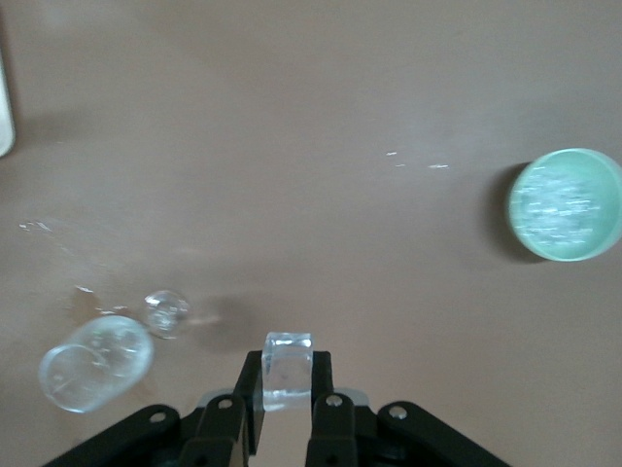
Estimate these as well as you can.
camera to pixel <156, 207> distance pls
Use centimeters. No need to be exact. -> approx. 52 cm
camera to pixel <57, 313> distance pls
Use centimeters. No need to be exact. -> approx. 54 cm
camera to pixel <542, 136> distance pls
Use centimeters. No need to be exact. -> approx. 50 cm
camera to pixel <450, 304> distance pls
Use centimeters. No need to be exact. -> approx. 52 cm
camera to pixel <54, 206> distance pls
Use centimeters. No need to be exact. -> approx. 53 cm
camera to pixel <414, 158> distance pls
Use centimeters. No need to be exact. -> approx. 50 cm
